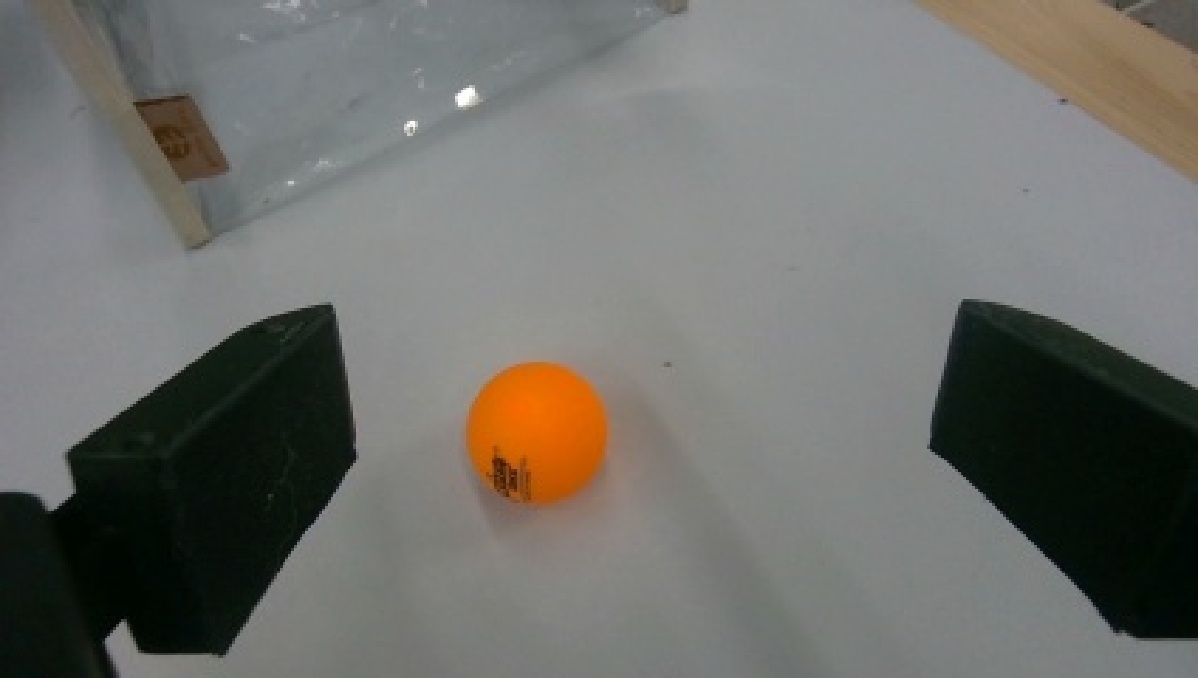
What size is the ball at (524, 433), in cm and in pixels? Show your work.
Actual span ≈ 3.8 cm
Edges: (467, 433), (608, 433)
Span in the image = 608 − 467 = 141 px
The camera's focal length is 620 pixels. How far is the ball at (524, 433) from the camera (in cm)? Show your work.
Depth = focal length × actual span / span in the image = 620 × 3.8 / 141 = 16.7 cm
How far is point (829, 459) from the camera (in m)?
0.187
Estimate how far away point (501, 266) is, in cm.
23.1
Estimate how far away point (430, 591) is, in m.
0.176
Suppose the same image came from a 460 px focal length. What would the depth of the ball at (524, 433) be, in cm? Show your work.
Depth = focal length × actual span / span in the image = 460 × 3.8 / 141 = 12.4 cm
